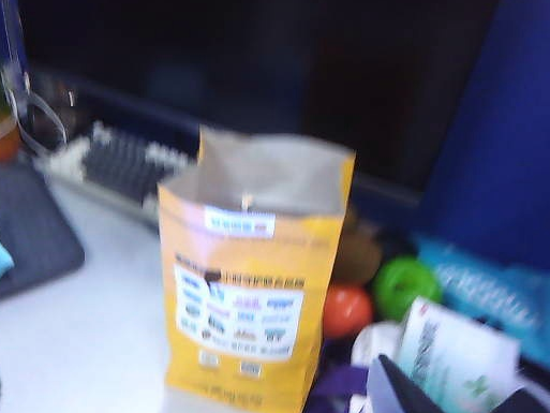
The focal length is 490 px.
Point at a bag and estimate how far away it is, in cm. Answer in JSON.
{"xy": [251, 218], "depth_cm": 36.3}
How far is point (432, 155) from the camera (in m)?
0.539
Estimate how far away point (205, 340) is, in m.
0.459
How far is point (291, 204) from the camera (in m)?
0.476
